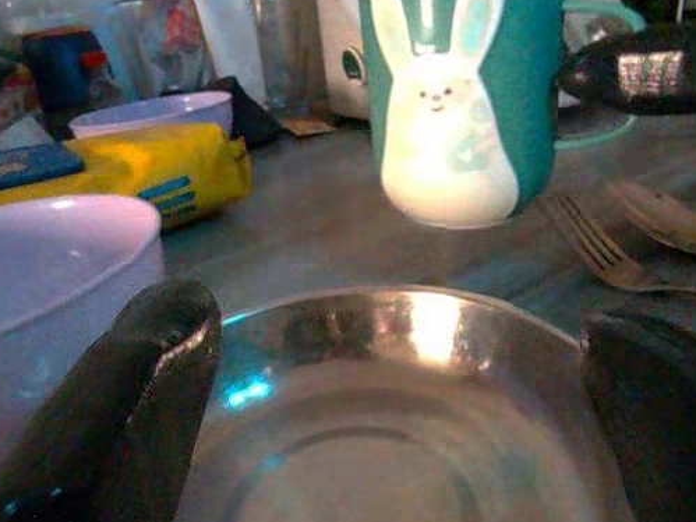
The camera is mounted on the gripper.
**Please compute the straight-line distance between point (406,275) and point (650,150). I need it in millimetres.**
about 263 millimeters

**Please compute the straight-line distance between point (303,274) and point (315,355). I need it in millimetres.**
about 102 millimeters

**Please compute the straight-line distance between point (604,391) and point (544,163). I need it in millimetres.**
about 154 millimeters

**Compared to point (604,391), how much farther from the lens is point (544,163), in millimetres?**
about 137 millimeters

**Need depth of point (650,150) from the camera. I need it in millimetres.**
about 426 millimeters

